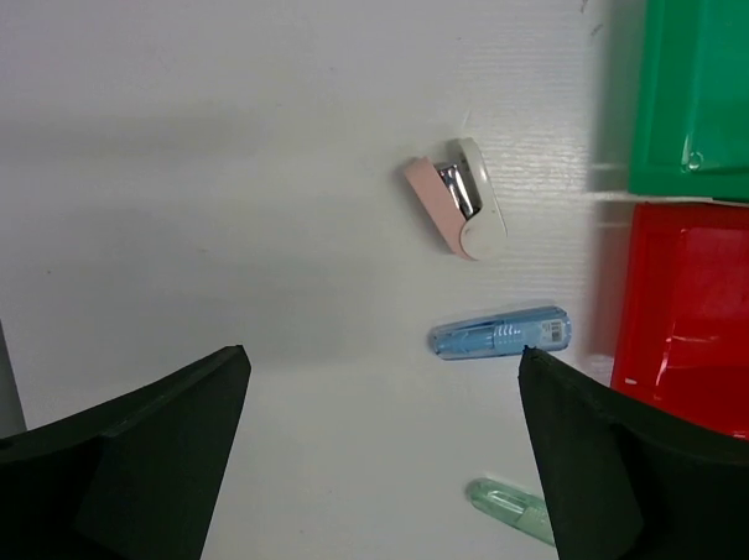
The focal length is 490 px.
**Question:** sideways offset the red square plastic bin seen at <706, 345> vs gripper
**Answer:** 20.7 cm to the right

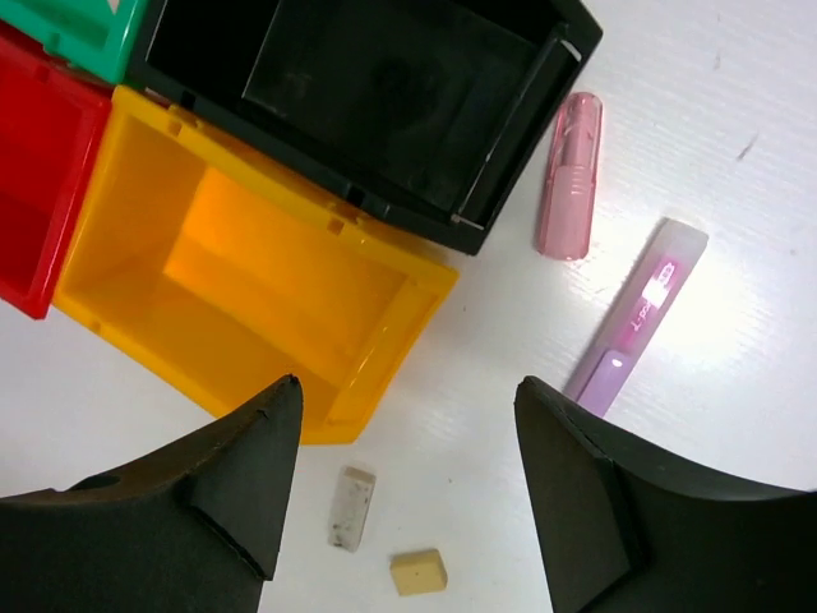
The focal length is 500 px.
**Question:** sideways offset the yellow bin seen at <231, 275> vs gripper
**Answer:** 11.4 cm to the left

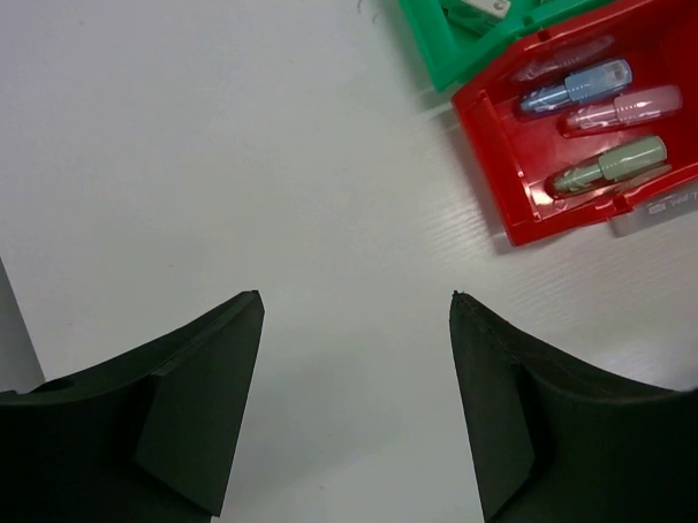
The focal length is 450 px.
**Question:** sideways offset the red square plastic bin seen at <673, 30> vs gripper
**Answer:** 22.5 cm to the right

